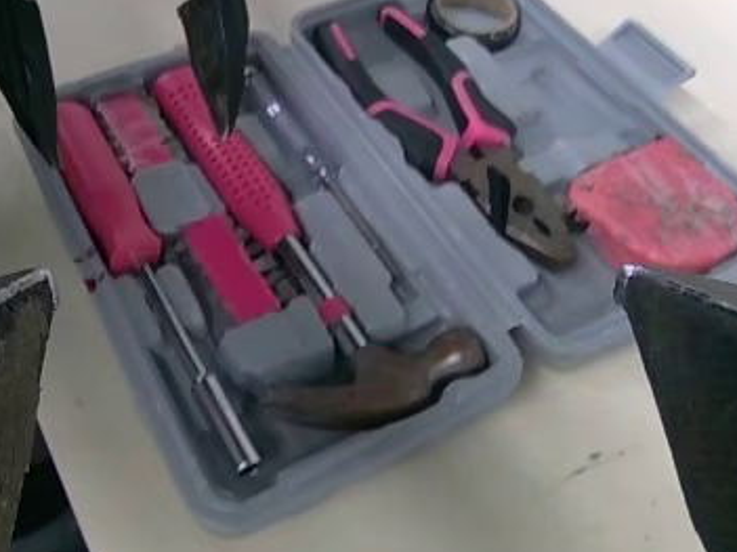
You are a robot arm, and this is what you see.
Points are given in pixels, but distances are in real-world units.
1. Can you measure the spot at column 534, row 307 to the spot at column 305, row 290? Reply in plain English.
The segment joining the spot at column 534, row 307 and the spot at column 305, row 290 has a length of 8.2 centimeters.
2. Report the depth value at the pink tape measure. Reply in plain English.
The range from the camera to the pink tape measure is 32.5 centimeters.
3. Do you see a tape roll anywhere? Answer yes or no.
yes
4. Range to the hammer near column 376, row 385? Reply in plain English.
The camera is separated from the hammer near column 376, row 385 by 26.9 centimeters.
